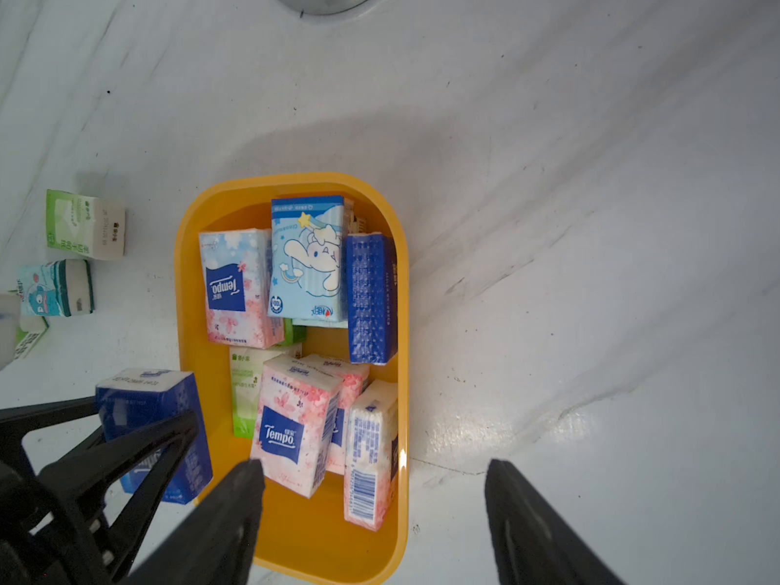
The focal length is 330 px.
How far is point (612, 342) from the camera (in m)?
0.207
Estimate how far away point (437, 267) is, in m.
0.235
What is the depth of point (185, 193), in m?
0.297
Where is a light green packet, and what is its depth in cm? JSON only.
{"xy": [85, 221], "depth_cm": 29.9}
